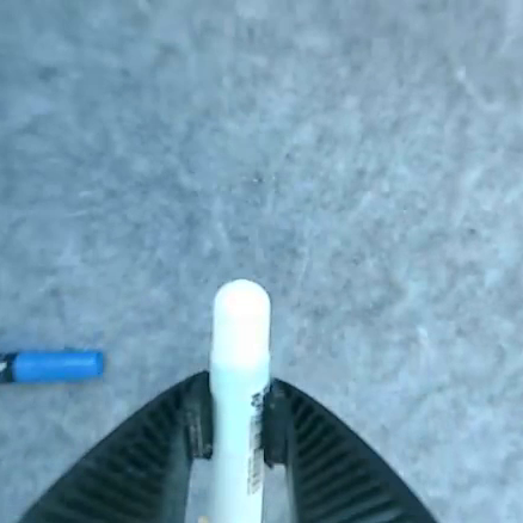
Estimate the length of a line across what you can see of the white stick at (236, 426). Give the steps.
True size ~ 1.1 cm
Edge pixels: (213, 426), (260, 426)
Size in the image = 260 - 213 = 47 px
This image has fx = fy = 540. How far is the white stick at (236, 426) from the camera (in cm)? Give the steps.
Distance from the camera = focal length * true size / size in the image = 540 * 1.1 / 47 = 12.6 cm
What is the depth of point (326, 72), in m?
0.141
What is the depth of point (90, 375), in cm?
16.9
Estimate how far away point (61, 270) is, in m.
0.164
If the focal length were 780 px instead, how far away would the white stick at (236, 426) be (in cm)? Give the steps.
Distance from the camera = focal length * true size / size in the image = 780 * 1.1 / 47 = 18.3 cm
